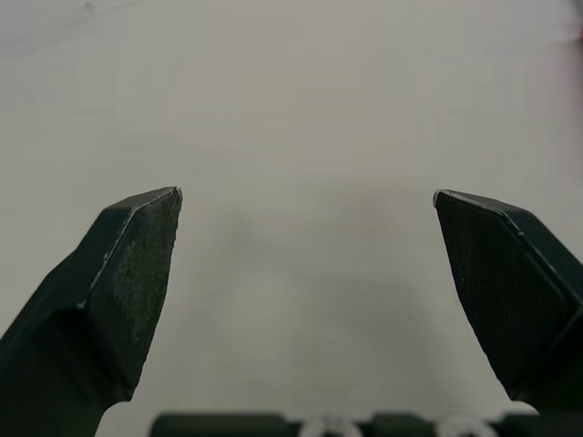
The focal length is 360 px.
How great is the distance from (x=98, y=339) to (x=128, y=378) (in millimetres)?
13

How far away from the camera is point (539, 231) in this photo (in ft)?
0.212

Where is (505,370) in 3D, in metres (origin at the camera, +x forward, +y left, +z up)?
(0.069, -0.042, -0.030)

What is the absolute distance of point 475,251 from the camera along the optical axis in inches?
3.08

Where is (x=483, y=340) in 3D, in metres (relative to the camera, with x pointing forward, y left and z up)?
(0.076, -0.041, -0.026)

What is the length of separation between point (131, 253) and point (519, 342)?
0.074 meters

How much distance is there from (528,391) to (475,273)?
2.4cm

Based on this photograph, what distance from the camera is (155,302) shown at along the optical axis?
79mm

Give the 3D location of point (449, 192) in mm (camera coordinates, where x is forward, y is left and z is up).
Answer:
(93, -41, 7)

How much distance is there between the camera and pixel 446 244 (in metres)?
0.093

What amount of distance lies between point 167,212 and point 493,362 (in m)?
0.080

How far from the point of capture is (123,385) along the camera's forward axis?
0.065m

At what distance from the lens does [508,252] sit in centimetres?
6.7

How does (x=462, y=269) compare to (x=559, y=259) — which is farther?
(x=462, y=269)

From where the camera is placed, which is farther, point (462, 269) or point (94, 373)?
point (462, 269)

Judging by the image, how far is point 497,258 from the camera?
0.070 m

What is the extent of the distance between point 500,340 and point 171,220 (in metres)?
0.080

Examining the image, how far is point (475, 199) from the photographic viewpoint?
0.082 meters

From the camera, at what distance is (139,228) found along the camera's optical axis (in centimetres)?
7.0
